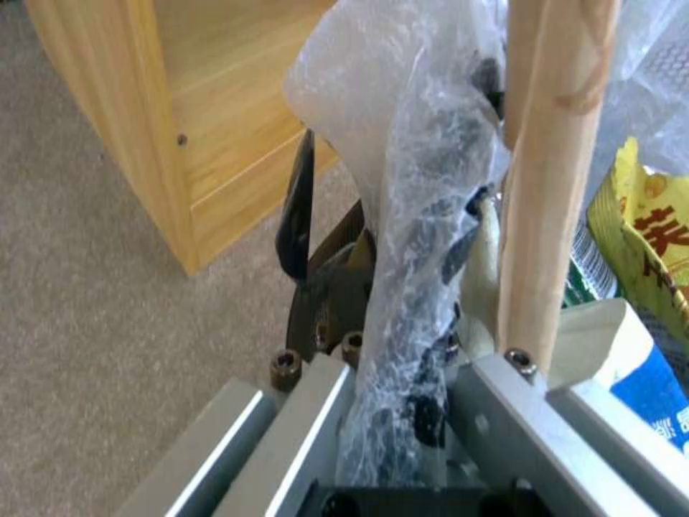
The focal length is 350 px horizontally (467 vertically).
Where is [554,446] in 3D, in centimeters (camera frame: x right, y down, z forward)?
(4.1, 2.7, 6.6)

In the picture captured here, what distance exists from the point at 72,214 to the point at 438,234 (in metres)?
0.47

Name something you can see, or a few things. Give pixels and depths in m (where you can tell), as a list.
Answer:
- stick (552, 180)
- bag (409, 216): 0.093 m

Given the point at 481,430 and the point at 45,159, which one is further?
the point at 45,159

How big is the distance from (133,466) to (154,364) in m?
0.07

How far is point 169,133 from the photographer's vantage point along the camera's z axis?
0.979ft

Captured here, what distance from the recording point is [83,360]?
34.8 centimetres

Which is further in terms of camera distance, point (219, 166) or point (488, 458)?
point (219, 166)

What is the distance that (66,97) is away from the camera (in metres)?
0.49

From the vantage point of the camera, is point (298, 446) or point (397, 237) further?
point (397, 237)

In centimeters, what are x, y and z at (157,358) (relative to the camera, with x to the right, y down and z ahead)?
(-19.3, 7.7, 36.4)

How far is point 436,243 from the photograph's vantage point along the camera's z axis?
91 mm

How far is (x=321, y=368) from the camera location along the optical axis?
0.09 meters

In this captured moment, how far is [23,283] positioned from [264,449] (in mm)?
439

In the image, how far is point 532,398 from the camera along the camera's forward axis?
77 mm

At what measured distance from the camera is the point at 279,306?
420 millimetres

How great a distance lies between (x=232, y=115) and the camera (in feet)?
1.32
